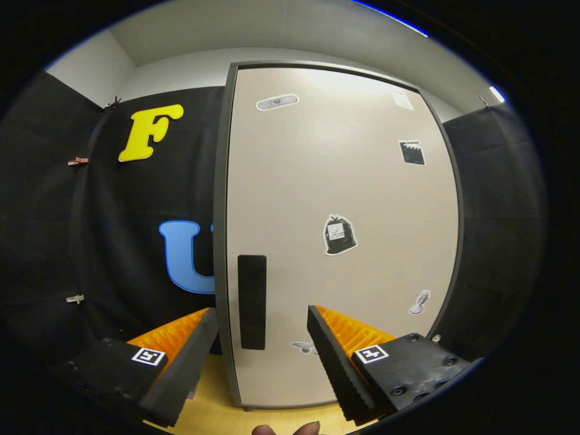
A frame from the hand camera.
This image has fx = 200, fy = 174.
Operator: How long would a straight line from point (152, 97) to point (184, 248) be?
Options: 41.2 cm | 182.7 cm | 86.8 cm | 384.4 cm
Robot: 86.8 cm
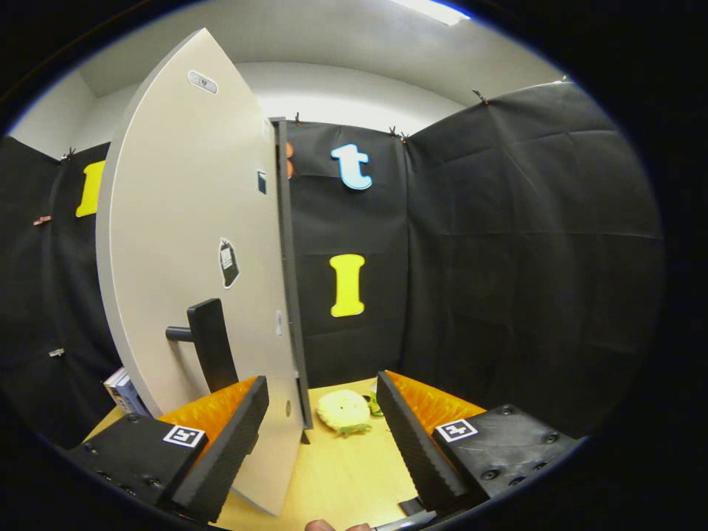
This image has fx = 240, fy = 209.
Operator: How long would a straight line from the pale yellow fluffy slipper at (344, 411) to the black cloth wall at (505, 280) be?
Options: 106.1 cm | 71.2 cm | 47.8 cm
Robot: 71.2 cm
